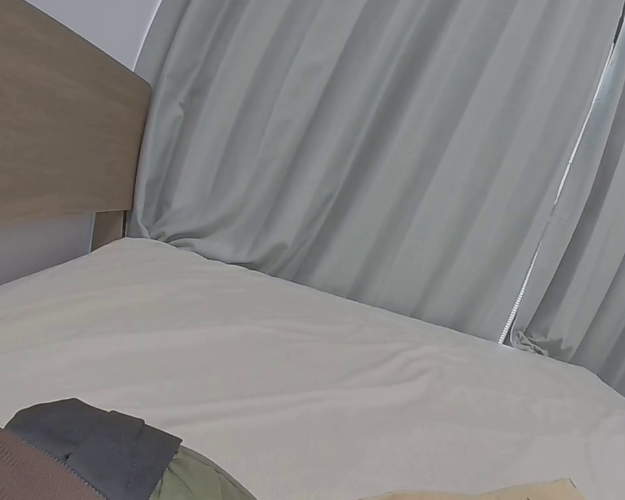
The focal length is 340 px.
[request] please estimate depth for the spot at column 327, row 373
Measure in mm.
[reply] 533 mm
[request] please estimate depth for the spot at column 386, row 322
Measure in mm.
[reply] 962 mm
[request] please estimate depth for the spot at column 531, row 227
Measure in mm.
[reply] 1105 mm
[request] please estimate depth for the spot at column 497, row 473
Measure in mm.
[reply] 334 mm
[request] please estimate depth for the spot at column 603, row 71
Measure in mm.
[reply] 1029 mm
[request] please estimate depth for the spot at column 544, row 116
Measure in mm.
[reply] 1056 mm
